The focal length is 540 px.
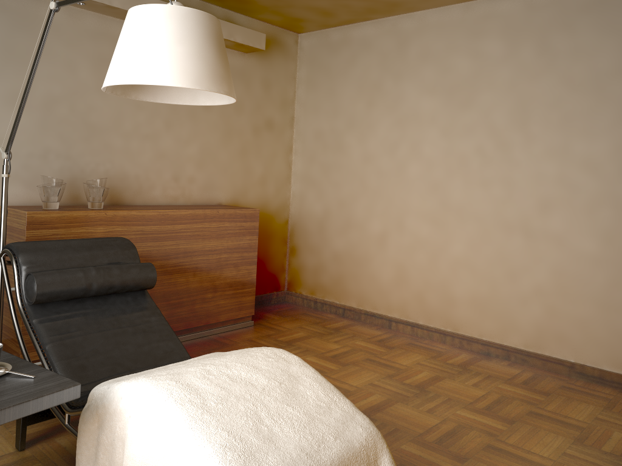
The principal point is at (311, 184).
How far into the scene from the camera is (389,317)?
4216 millimetres

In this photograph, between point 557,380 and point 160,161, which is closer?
point 557,380

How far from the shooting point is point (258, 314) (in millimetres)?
4460

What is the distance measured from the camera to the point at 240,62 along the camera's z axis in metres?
4.45

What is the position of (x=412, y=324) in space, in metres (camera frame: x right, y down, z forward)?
(0.77, 1.06, 4.08)

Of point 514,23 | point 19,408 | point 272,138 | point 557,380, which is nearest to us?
point 19,408

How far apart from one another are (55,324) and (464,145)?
2.83 m

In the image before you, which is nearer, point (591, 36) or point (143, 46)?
point (143, 46)

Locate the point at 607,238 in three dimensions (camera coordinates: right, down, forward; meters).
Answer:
(1.78, 0.32, 3.21)

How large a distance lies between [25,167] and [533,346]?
338cm

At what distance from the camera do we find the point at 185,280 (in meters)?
3.62

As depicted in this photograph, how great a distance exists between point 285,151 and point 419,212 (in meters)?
1.43

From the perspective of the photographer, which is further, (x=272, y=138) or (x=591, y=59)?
(x=272, y=138)

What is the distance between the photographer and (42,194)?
9.95 feet

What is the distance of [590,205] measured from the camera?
3278 millimetres

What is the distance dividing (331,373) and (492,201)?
1.59 meters

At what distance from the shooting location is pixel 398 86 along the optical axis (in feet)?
13.9

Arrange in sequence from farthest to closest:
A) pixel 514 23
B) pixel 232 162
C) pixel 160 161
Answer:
1. pixel 232 162
2. pixel 160 161
3. pixel 514 23

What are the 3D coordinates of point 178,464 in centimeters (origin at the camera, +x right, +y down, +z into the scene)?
(-35, 74, 142)

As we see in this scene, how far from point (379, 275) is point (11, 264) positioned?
273 centimetres

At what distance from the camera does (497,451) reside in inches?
92.4

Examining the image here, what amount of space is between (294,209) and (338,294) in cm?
88

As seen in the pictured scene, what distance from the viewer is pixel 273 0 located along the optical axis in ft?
13.3
